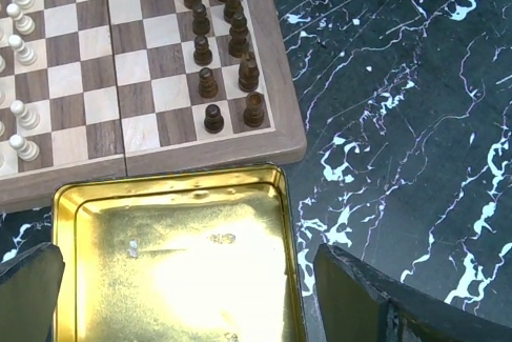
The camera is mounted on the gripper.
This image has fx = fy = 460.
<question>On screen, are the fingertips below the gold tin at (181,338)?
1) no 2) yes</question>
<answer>1</answer>
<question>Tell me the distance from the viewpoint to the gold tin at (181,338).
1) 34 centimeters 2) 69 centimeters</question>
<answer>1</answer>
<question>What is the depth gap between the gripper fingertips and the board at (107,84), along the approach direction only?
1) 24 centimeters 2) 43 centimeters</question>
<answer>1</answer>
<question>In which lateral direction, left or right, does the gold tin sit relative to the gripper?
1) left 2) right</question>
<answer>1</answer>
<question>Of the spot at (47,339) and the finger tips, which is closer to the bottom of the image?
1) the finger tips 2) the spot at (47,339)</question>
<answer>2</answer>
